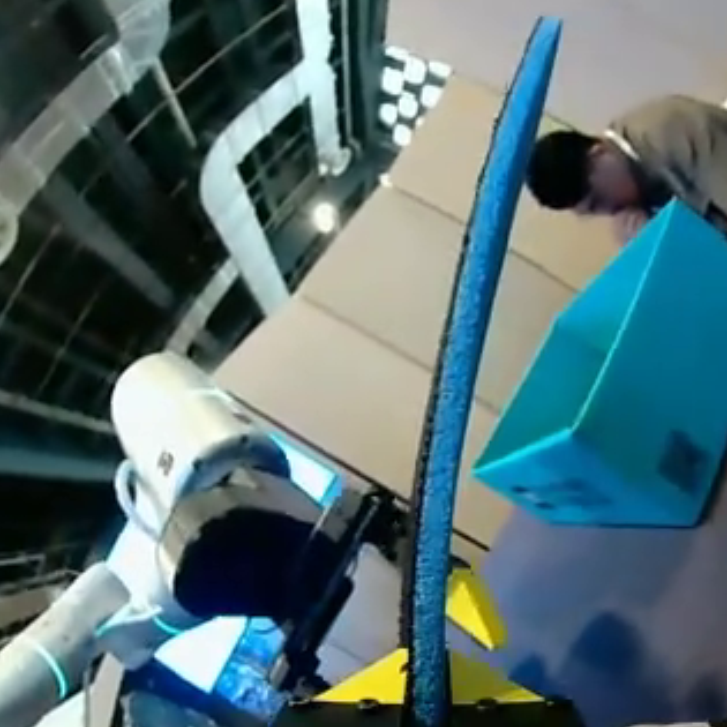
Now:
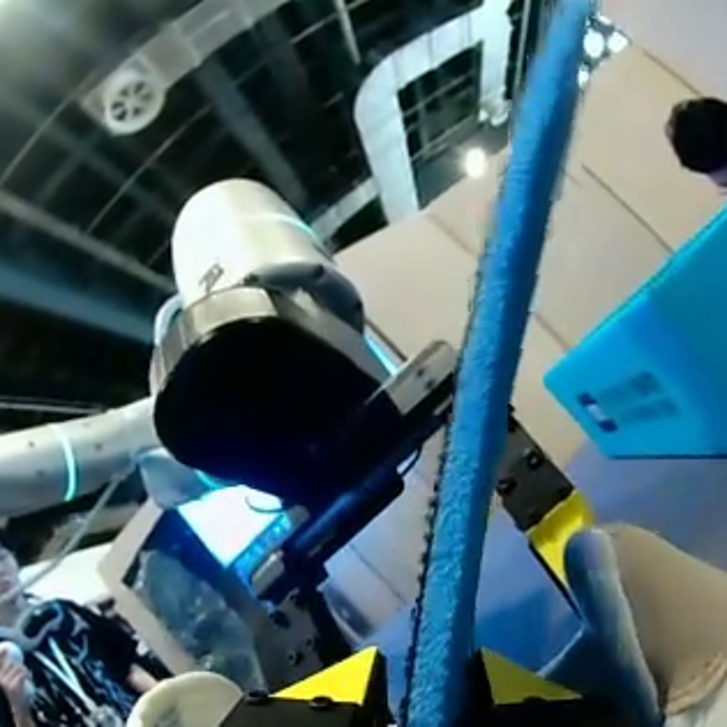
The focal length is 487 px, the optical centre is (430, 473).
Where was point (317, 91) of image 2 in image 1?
[160, 183]
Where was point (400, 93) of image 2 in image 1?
[239, 167]
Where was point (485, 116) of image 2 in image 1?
[325, 169]
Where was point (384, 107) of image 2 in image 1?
[227, 185]
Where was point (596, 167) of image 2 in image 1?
[447, 202]
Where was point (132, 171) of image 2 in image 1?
[1, 307]
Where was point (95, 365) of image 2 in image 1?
[12, 512]
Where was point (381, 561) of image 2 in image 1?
[350, 641]
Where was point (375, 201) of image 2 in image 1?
[237, 281]
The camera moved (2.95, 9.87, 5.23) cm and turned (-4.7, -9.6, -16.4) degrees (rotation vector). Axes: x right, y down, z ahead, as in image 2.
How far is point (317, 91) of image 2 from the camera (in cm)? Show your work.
In image 1: (160, 183)
Lens distortion: too large to triangulate
Depth: about 358.0 cm
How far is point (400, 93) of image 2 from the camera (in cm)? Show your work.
In image 1: (239, 167)
Lens distortion: too large to triangulate
Depth: about 390.3 cm
